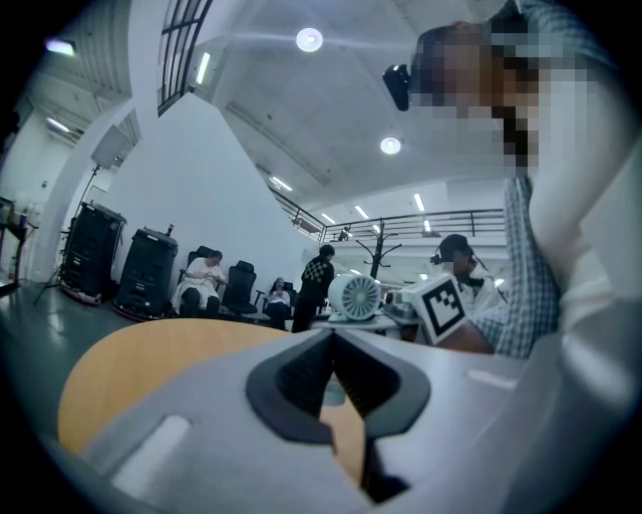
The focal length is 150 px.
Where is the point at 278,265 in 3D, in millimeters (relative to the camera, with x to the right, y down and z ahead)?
(-851, 178, 2772)

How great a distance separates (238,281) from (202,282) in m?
0.57

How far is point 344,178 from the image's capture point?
5121 millimetres

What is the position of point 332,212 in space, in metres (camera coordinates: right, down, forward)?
(0.410, -2.040, 6.881)

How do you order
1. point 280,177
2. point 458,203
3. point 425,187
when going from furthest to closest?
point 280,177, point 425,187, point 458,203

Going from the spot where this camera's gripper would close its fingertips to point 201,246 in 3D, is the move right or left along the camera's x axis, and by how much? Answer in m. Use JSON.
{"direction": "left", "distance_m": 1.761}

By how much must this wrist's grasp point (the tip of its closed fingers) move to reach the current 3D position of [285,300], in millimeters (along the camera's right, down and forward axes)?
(-610, 649, 2179)

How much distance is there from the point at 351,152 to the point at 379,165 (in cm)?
96.3

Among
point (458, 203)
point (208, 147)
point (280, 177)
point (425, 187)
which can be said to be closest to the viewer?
point (208, 147)

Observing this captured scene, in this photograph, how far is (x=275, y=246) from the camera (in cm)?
272.6

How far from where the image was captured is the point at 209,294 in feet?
5.08

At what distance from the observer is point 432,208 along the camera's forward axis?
465.9cm

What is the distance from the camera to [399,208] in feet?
17.34

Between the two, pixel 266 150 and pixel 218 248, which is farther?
pixel 266 150

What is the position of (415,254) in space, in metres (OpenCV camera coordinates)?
(1.925, -0.033, 2.888)

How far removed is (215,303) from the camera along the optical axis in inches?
60.36

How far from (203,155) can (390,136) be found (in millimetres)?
4257

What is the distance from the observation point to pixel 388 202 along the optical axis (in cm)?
522.4

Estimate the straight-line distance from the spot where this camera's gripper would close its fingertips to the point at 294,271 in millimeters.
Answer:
3000

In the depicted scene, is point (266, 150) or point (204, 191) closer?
point (204, 191)

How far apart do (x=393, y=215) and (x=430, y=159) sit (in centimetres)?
274.9

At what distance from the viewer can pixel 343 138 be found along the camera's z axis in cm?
372.1

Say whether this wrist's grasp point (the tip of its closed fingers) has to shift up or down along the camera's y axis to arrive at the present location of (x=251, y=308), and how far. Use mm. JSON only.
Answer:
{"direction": "down", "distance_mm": 683}

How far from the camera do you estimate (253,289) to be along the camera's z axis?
2.42 metres

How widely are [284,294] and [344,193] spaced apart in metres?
4.23

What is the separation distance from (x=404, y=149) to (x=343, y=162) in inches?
76.15

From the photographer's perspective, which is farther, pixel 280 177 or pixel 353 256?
pixel 280 177
